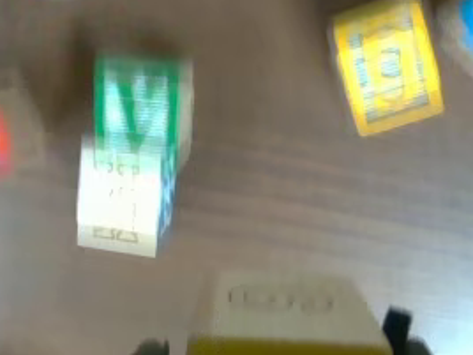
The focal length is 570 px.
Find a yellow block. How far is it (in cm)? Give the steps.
Location: (382, 34)
Endpoints: (371, 4), (403, 125)
Span in the image = √((403 − 371)² + (125 − 4)²) = 125 px
Actual span ≈ 4.3 cm
Distance from the camera = focal length × actual span / span in the image = 570 × 4.3 / 125 = 19.6 cm
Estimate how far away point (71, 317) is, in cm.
25.6
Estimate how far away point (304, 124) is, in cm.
23.3
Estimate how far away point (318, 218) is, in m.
0.241
